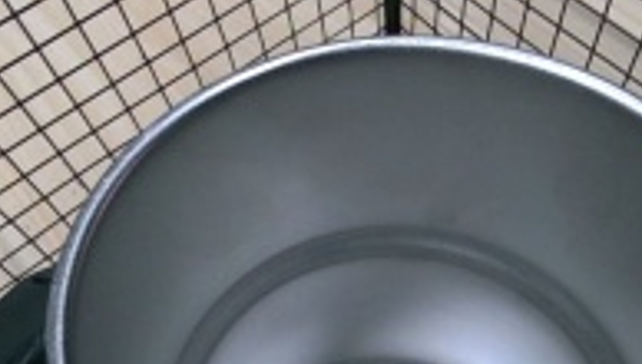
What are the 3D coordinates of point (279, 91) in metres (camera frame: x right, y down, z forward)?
(-0.005, -0.011, 0.088)

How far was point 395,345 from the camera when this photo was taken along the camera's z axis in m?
0.117

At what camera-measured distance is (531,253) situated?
10.0 centimetres

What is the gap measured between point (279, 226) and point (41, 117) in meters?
0.231

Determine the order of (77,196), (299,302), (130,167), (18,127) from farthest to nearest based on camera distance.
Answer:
1. (18,127)
2. (77,196)
3. (299,302)
4. (130,167)

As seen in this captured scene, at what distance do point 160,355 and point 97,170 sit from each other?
0.208 metres

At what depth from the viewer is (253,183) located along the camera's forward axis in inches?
3.69

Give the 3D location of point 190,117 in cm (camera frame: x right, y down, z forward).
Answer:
(-1.5, -0.7, 8.3)

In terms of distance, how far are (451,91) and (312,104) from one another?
1.7 centimetres

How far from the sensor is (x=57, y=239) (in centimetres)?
26.8

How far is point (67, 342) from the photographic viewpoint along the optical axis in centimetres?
6.5

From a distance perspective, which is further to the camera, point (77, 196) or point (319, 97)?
point (77, 196)

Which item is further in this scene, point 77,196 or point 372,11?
point 372,11

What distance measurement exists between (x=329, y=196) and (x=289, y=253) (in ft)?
0.034

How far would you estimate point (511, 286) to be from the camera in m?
0.105

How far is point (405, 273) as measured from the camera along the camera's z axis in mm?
108

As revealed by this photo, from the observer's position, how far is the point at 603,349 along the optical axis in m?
0.097

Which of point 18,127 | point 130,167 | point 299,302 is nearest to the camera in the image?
point 130,167

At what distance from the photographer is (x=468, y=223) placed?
0.334 feet

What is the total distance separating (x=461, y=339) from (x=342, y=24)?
216 millimetres

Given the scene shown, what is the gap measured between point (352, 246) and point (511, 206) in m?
0.024

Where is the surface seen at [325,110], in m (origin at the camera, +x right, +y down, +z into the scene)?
(0.001, -0.009, 0.092)

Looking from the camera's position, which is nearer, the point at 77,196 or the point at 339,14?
the point at 77,196
